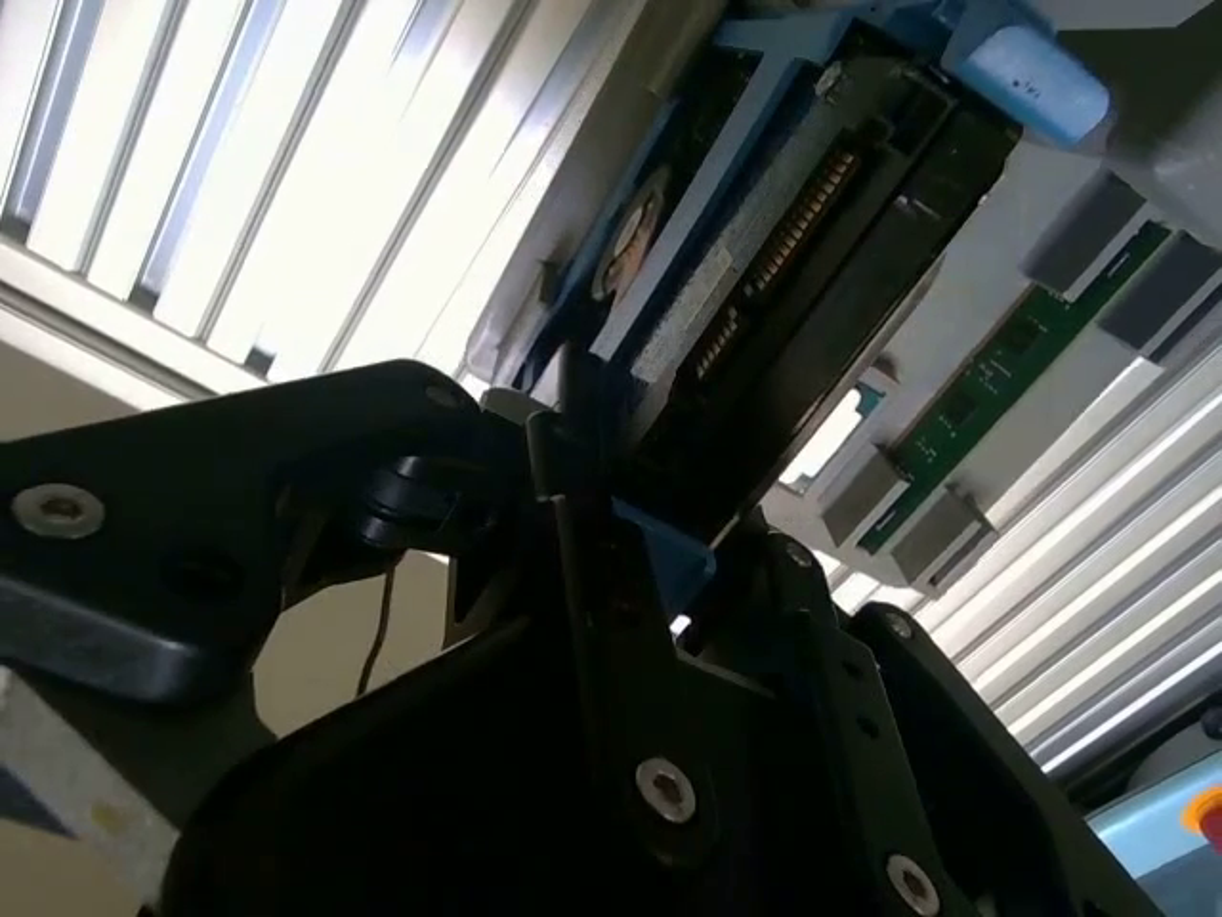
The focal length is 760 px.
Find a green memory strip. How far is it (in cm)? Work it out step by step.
Location: (1045, 323)
Endpoints: (976, 353), (1021, 394)
Size in the image = √((1021 - 976)² + (394 - 353)²) = 61 px
Physical size ≈ 2.0 cm
Depth = focal length · physical size / size in the image = 760 · 2.0 / 61 = 24.9 cm
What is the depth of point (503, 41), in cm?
22.0
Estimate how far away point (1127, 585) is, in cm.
32.5
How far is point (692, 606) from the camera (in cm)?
12.6
